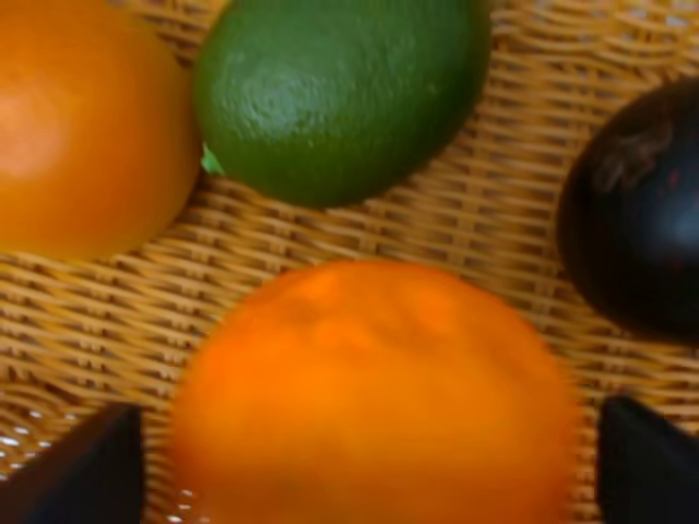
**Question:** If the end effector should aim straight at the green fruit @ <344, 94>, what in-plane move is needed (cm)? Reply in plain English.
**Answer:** Move 0.2 cm to the left and 5.0 cm up.

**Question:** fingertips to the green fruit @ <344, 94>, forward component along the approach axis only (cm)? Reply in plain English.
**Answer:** Roughly 5.8 cm.

